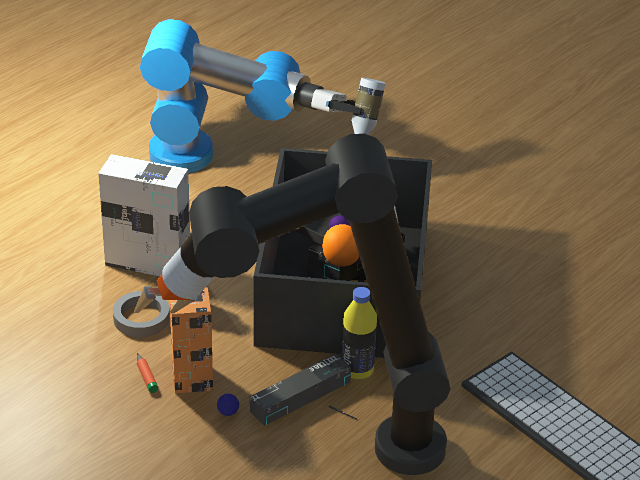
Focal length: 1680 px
depth at the bottle at (368, 105) (metres): 3.43
the box at (300, 389) distance from lens (metres): 2.97
measured depth of the marker at (147, 374) (metres): 3.03
